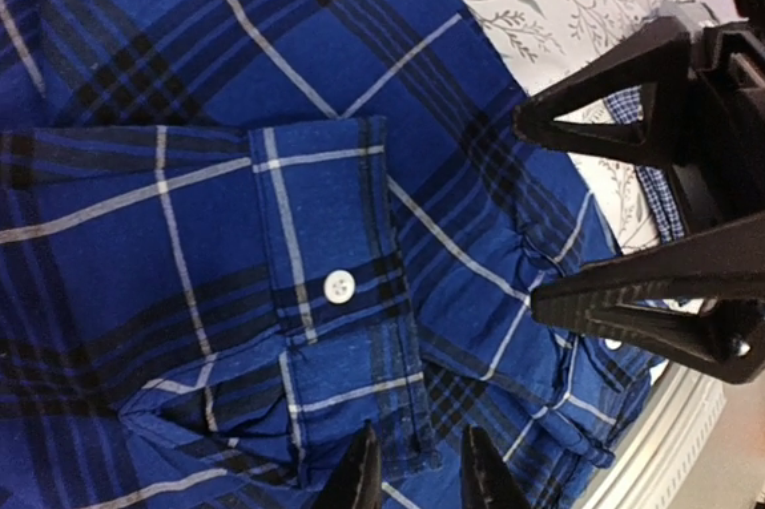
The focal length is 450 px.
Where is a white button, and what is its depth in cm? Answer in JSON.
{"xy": [339, 285], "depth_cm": 17.1}
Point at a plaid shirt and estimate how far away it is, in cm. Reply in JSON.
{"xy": [257, 101], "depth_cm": 16.7}
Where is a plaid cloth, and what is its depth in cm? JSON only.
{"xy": [624, 105], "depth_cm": 31.0}
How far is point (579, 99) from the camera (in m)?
0.160
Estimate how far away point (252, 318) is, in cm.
15.1
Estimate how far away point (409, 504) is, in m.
0.192
